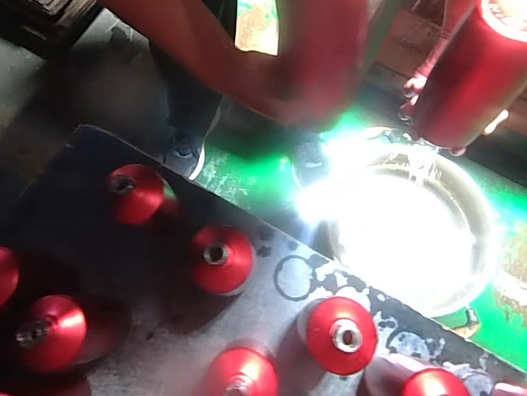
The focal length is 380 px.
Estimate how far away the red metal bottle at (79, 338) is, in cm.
48.7
